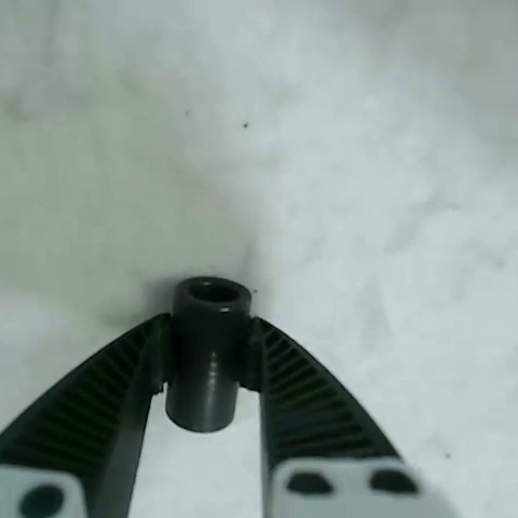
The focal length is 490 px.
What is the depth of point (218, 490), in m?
0.160
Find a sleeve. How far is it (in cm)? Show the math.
Position in the image: (206, 367)
Edges: (204, 431), (215, 277)
Size in the image = sqrt((215 - 204)**2 + (431 - 277)**2) = 154 px
True size ~ 4.1 cm
Depth = focal length * true size / size in the image = 490 * 4.1 / 154 = 13.0 cm
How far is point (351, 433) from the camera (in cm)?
8.8
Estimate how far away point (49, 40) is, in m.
0.113
